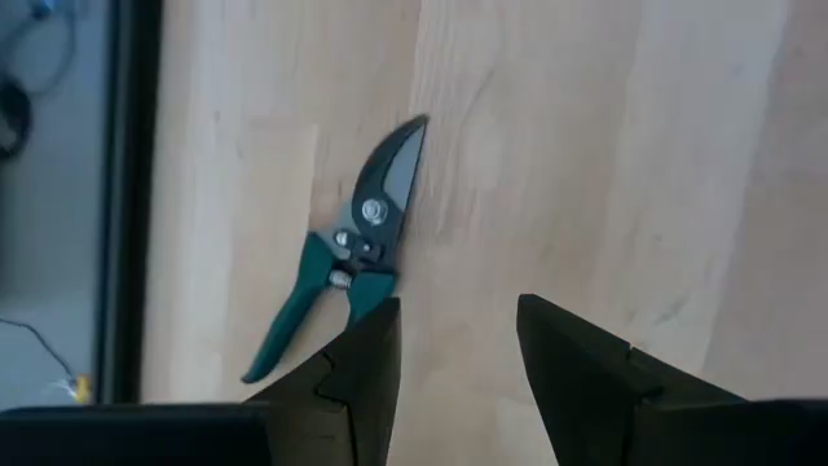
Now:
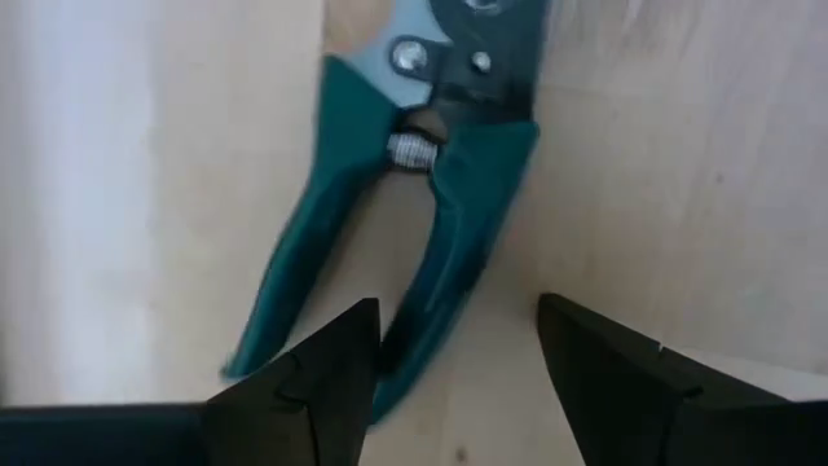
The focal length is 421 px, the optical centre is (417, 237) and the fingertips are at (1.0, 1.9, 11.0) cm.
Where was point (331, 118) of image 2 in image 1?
[306, 262]
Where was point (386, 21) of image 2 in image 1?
[334, 221]
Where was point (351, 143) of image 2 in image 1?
[313, 275]
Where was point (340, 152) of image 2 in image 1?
[308, 279]
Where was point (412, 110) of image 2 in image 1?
[342, 261]
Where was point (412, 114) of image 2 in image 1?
[342, 263]
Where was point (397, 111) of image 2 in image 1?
[336, 261]
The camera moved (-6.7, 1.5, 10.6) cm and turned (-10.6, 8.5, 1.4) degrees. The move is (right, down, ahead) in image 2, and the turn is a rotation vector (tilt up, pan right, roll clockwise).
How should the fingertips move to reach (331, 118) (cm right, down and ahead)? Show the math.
In image 1: (306, 262)
Lens distortion: small
Corrected for the turn = (306, 262) rotated by (10.6, -8.5, -1.4) degrees = (235, 187)
Shift in x = 235 - 331 = -96 px
Pixels from centre = 235 - 417 = -182 px
Depth = (focal length * move right - pixels from centre * move ahead) / shift = (421 * (-6.7) - (-182) * 10.6) / (-96) = (-2820.7 - (-1929.2)) / (-96) = -891.5 / (-96) = 9.3 cm
Right of the camera = (x - centre x) * depth / focal length = (331 - 417) * 9.3 / 421 = -1.9 cm
Down from the camera = (y - centre y) * depth / focal length = (118 - 237) * 9.3 / 421 = -2.6 cm
From the fingertips = (right, down, depth) - fingertips = (-1.9, -2.6, 9.3) - (1.0, 1.9, 11.0) = (-2.9, -4.5, -1.7) cm
Would the fingertips close on that exact spot? no
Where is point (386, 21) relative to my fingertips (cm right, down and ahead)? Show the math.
In image 1: (334, 221)
Lens distortion: small
Corrected for the turn = (334, 221) rotated by (10.6, -8.5, -1.4) degrees = (262, 142)
Shift in x = 262 - 386 = -124 px
Pixels from centre = 262 - 417 = -155 px
Depth = (focal length * move right - pixels from centre * move ahead) / shift = (421 * (-6.7) - (-155) * 10.6) / (-124) = (-2820.7 - (-1643)) / (-124) = -1177.7 / (-124) = 9.5 cm
Right of the camera = (x - centre x) * depth / focal length = (386 - 417) * 9.5 / 421 = -0.7 cm
Down from the camera = (y - centre y) * depth / focal length = (21 - 237) * 9.5 / 421 = -4.9 cm
From the fingertips = (right, down, depth) - fingertips = (-0.7, -4.9, 9.5) - (1.0, 1.9, 11.0) = (-1.7, -6.8, -1.5) cm
Would the fingertips close on that exact spot? no
